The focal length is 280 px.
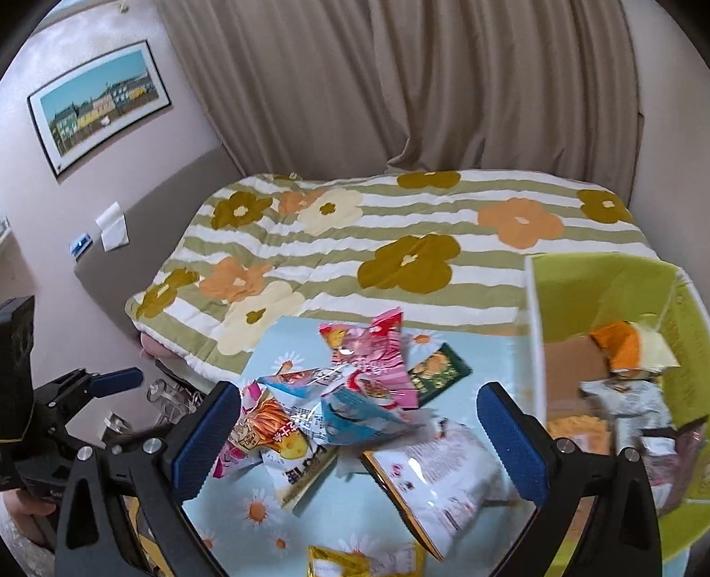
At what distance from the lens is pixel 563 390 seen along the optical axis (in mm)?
246

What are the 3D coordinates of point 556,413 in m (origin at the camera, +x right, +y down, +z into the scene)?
(0.225, 0.135, 0.230)

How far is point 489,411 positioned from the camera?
0.095 m

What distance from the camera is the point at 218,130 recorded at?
4.326ft

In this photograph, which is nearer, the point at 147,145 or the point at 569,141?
the point at 569,141

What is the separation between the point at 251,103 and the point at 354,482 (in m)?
1.670

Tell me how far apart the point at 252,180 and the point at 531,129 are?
1400 mm

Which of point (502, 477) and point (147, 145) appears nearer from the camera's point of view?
point (502, 477)

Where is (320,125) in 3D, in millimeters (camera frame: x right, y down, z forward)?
(-183, -853, 1284)

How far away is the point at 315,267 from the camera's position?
34.58 inches

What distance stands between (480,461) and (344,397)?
12.9 centimetres

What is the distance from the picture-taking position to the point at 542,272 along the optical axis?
24.7cm

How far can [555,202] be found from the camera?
786 mm

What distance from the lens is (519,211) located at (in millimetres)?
802

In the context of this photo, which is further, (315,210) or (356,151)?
(356,151)

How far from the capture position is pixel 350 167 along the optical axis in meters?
1.429

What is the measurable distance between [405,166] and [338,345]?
1.198 metres

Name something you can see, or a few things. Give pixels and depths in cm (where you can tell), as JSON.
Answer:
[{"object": "dark green packet", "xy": [441, 370], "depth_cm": 32.2}, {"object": "snack packets", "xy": [357, 405], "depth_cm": 20.5}, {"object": "pleated beige curtain", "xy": [402, 84], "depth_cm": 92.9}, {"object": "green box", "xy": [631, 286]}, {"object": "quilted blanket", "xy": [402, 231], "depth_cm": 89.5}]
